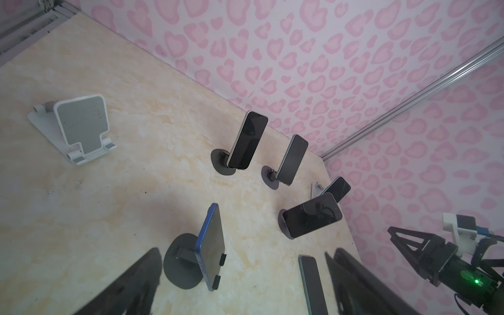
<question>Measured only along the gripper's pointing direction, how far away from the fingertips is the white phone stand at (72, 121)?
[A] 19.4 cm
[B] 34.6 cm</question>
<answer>A</answer>
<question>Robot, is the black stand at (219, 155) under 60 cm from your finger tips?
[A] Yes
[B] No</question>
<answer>A</answer>
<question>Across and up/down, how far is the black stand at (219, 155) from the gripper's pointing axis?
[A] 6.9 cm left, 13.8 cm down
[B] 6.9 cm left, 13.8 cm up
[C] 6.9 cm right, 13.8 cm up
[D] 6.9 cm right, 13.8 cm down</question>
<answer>A</answer>
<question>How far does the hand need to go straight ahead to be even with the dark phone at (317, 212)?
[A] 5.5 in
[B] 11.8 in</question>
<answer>B</answer>
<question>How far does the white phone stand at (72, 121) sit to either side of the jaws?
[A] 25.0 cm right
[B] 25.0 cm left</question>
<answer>B</answer>
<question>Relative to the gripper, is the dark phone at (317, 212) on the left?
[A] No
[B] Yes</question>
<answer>A</answer>
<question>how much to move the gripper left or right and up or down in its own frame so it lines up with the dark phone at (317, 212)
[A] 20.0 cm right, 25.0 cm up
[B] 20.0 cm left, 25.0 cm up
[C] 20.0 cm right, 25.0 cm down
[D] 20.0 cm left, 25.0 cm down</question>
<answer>C</answer>
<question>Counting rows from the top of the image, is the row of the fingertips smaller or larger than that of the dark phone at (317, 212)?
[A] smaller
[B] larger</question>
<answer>B</answer>
